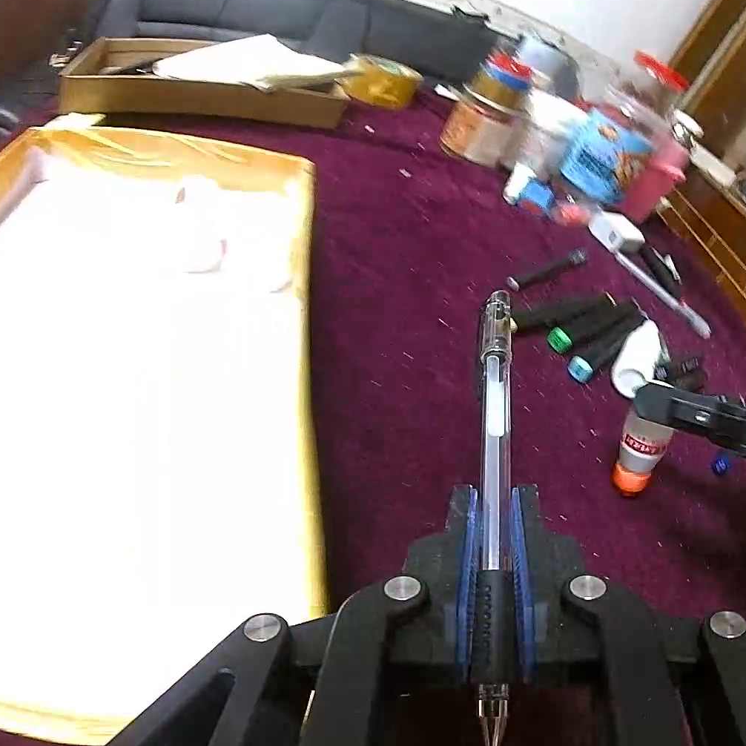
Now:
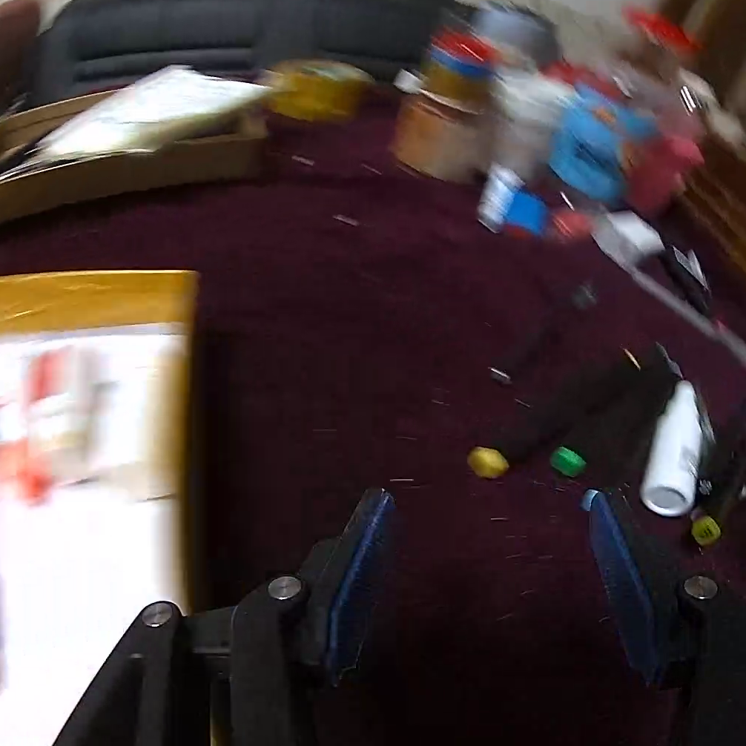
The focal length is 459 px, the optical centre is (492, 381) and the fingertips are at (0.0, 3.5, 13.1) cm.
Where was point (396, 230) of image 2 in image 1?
[438, 187]
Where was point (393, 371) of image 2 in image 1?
[435, 264]
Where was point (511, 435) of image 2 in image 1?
[518, 316]
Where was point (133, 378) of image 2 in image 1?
[259, 222]
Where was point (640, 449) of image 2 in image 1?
[614, 346]
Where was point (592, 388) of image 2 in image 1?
[581, 304]
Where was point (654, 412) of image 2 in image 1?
[625, 330]
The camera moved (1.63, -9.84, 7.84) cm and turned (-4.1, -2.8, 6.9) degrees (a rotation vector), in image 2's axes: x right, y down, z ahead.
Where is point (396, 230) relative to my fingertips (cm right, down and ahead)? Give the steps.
Match in image 1: (438, 187)
Lens distortion: too large to triangulate
Estimated depth ≈ 32.2 cm
Right of the camera ≈ -7.1 cm
Down from the camera ≈ -11.2 cm
Offset = (right, down, depth) − fingertips = (-7.1, -11.2, 32.2) − (0.0, 3.5, 13.1) = (-7.1, -14.7, 19.1) cm
Is that point where the fingertips would close? no
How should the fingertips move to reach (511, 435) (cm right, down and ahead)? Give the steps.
Match in image 1: (518, 316)
Lens distortion: small
Corrected for the turn = (518, 316) rotated by (4.1, 2.8, -6.9) degrees = (531, 278)
Shift in y = 278 − 435 = -157 px
Pixels from centre = 278 − 381 = -103 px
Depth = (focal length × move down − pixels from centre × move ahead) / shift = (459 × (-9.84) − (-103) × 7.84) / (-157) = (-4516.56 − (-807.52)) / (-157) = -3709.04 / (-157) = 23.6 cm
Right of the camera = (x − centre x) × depth / focal length = (511 − 492) × 23.6 / 459 = 1.0 cm
Down from the camera = (y − centre y) × depth / focal length = (435 − 381) × 23.6 / 459 = 2.8 cm
Offset = (right, down, depth) − fingertips = (1.0, 2.8, 23.6) − (0.0, 3.5, 13.1) = (1.0, -0.7, 10.5) cm
Is that point where the fingertips would close? no
